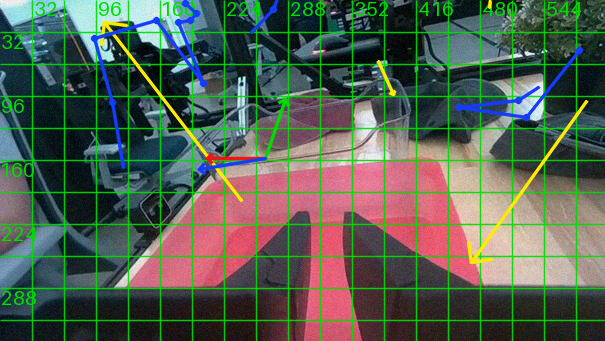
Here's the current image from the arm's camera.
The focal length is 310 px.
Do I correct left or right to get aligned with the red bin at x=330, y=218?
Right.
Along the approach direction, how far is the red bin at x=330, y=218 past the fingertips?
22.8 centimetres.
